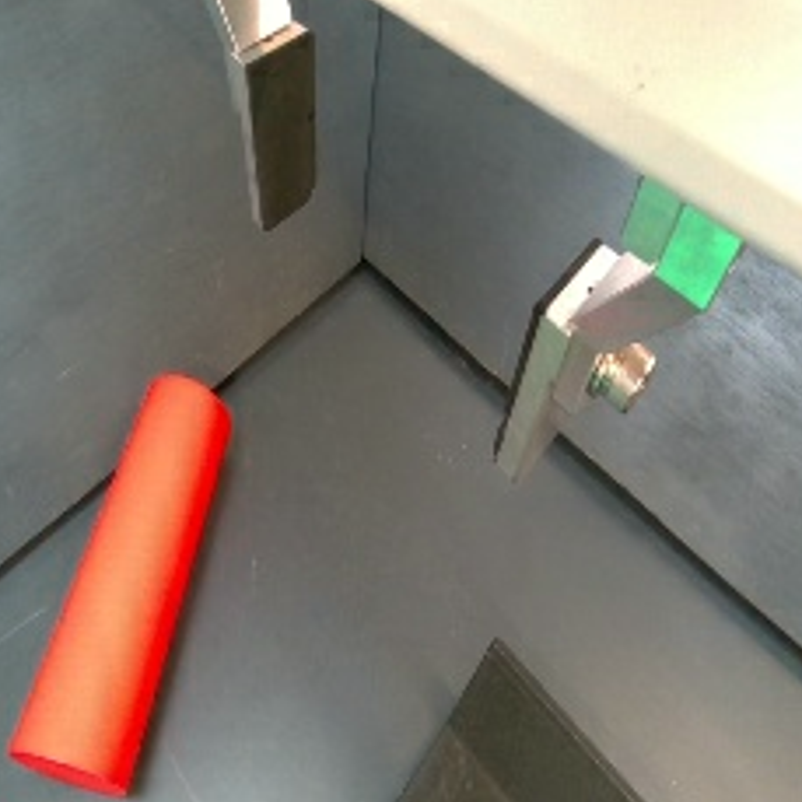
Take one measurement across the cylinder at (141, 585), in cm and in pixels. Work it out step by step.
Physical size: about 4.8 cm
Endpoints: (81, 563), (182, 601)
Size in pixels = sqrt((182 - 81)^2 + (601 - 563)^2) = 108 px
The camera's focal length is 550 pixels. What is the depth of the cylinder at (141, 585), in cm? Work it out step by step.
Depth = focal length * physical size / size in pixels = 550 * 4.8 / 108 = 24.4 cm
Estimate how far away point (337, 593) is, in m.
0.297
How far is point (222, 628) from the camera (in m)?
0.287
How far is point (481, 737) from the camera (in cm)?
25.2
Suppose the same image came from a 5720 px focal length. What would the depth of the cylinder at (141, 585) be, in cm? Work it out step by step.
Depth = focal length * physical size / size in pixels = 5720 * 4.8 / 108 = 254.2 cm
